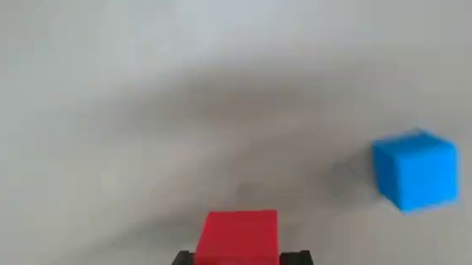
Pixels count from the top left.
more remote of the blue magnetic block at (415, 169) and the red magnetic block at (238, 259):
The blue magnetic block
the blue magnetic block at (415, 169) span across:
51 mm
spatial distance the blue magnetic block at (415, 169) to the red magnetic block at (238, 259):
117 mm
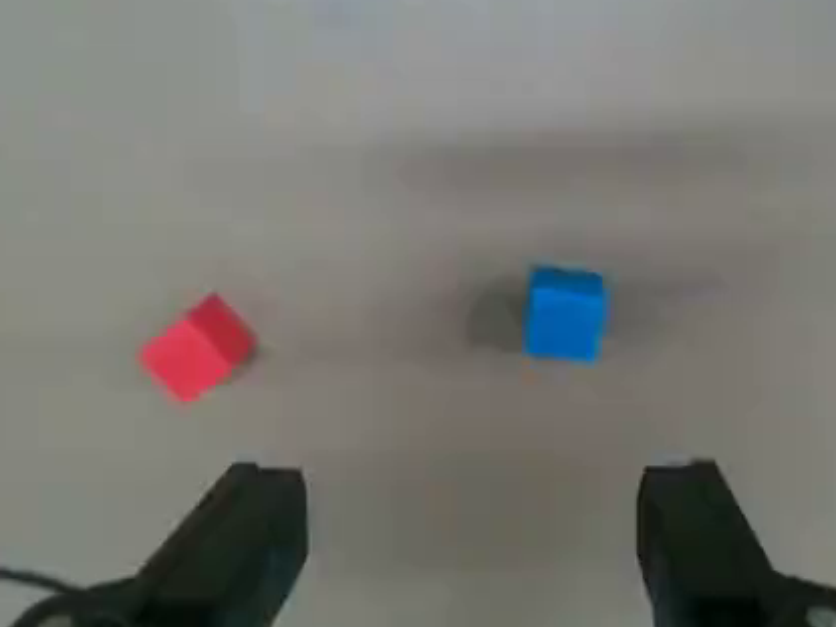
the red block at (196, 349) span across:
51 mm
spatial distance the blue block at (563, 313) to the red block at (196, 349):
178 mm
